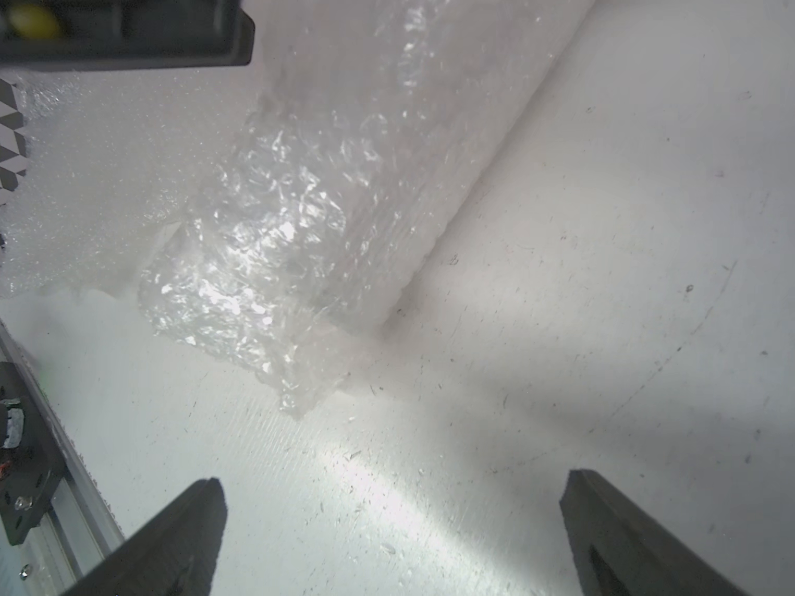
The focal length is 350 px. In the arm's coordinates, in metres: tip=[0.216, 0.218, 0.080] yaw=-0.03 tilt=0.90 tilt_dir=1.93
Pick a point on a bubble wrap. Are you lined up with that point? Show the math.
Bubble wrap: pixel (302, 219)
Going straight down, the gripper lands at: (441, 469)
Error right in the picture ~ -0.030 m
Error up in the picture ~ 0.085 m
Picture right, in the arm's axes = (cos(yaw), sin(yaw)) = (cos(-0.03), sin(-0.03)) = (1.000, -0.030)
Picture up, in the arm's axes = (-sin(yaw), cos(yaw)) = (0.030, 1.000)
Move = error right * picture right + error up * picture up = -0.030 * (1.000, -0.030) + 0.085 * (0.030, 1.000) = (-0.027, 0.086) m
New position = tip + move = (0.216, 0.218) + (-0.027, 0.086) = (0.189, 0.304) m
Length of the move = sqrt((-0.027)**2 + 0.086**2) = 0.090 m
Lined up (within 0.02 m)? 0.090 >= 0.02, so no
